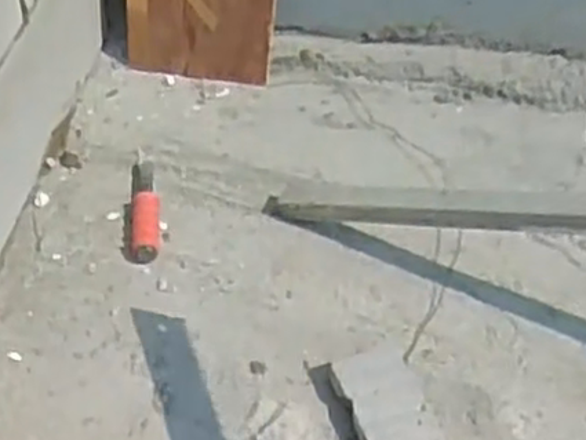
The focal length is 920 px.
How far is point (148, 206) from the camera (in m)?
1.134
